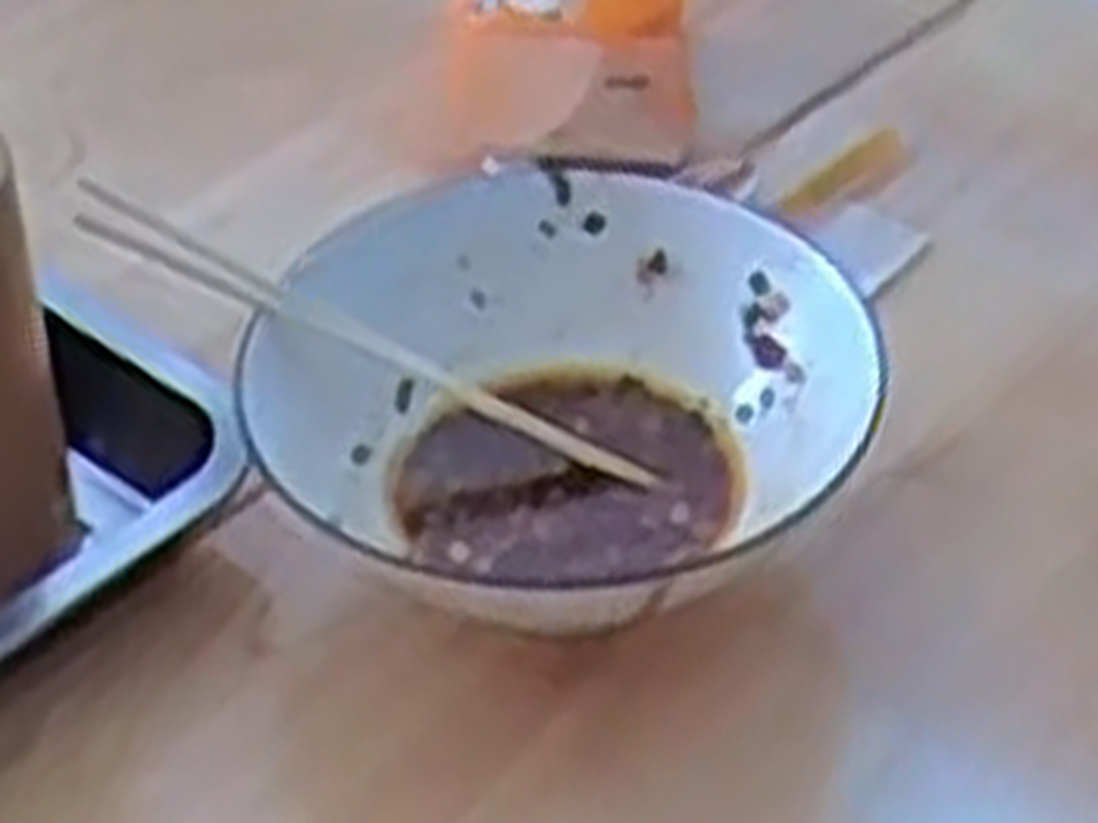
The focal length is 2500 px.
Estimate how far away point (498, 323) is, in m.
0.772
